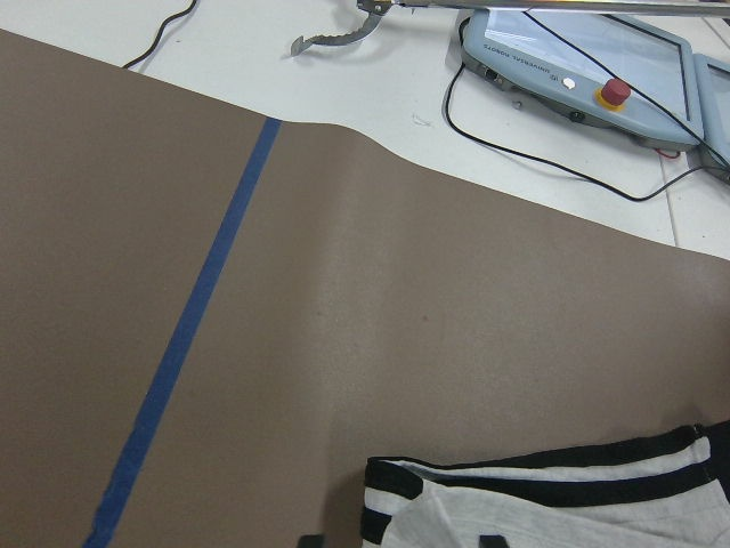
Work out how far the spot at pixel (461, 462) is from the camera's viewpoint. -> 0.264 meters.
Where along the depth axis is the spot at pixel (154, 457), counting from the camera? -> 0.231 meters.
Tell me the distance from the viewpoint to the spot at pixel (262, 50). -> 0.551 meters.
